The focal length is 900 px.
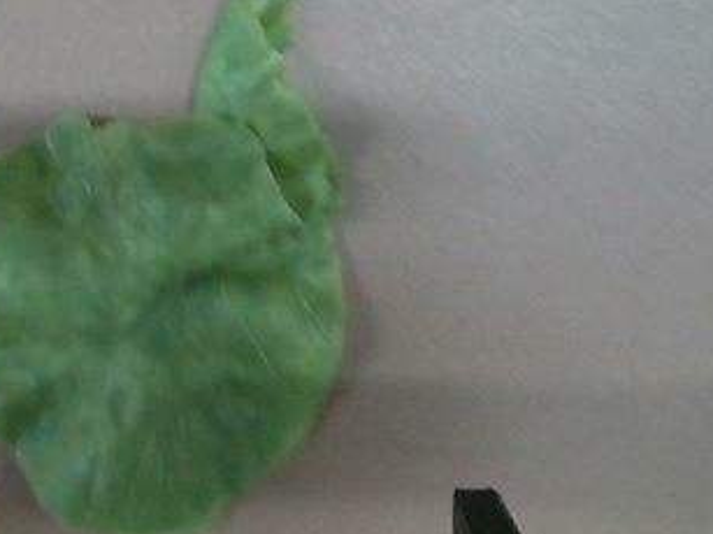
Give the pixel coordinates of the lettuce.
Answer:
[152,335]

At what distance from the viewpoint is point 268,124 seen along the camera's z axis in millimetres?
225

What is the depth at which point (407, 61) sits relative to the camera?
228 millimetres

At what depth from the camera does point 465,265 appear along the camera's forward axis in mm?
239

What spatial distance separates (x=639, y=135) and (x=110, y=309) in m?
0.14

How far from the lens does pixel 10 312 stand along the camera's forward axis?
235 mm

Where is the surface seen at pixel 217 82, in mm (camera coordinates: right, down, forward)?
(-36, -47, 225)

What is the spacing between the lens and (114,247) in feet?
0.76

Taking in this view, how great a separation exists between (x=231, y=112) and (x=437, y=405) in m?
0.10

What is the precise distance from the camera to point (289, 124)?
224 millimetres

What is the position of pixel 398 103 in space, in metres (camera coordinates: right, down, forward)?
(0.010, -0.042, 0.230)

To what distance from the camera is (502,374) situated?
0.24 meters

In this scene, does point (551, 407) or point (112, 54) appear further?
point (551, 407)

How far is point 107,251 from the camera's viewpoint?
23.1 centimetres

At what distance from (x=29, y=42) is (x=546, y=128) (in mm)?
136

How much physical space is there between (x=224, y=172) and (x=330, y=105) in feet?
0.11
